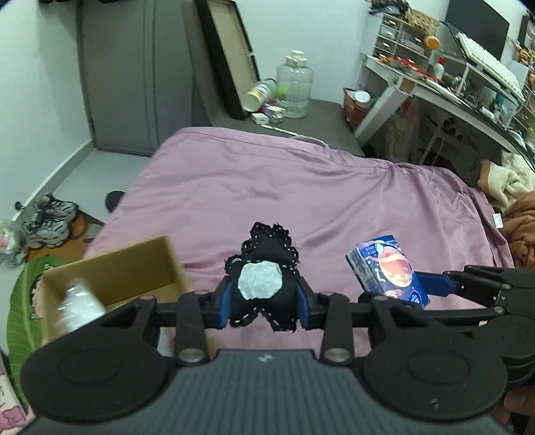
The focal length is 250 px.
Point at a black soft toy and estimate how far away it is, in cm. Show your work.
Location: (264, 268)
Edge pixels: (227, 274), (298, 278)
Apparent span = √((298 - 227)² + (278 - 274)²) = 71 px
True span ≈ 4.4 cm
Distance from the camera = focal length · true span / apparent span = 250 · 4.4 / 71 = 15.5 cm
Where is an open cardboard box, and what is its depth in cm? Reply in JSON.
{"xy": [114, 271], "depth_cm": 23.3}
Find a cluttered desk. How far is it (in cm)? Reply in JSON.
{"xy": [451, 87], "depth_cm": 62.1}
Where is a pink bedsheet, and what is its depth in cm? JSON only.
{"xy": [268, 187], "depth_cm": 44.3}
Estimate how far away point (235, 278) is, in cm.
15.1
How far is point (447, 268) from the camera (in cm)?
34.1
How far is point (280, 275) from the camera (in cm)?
15.0
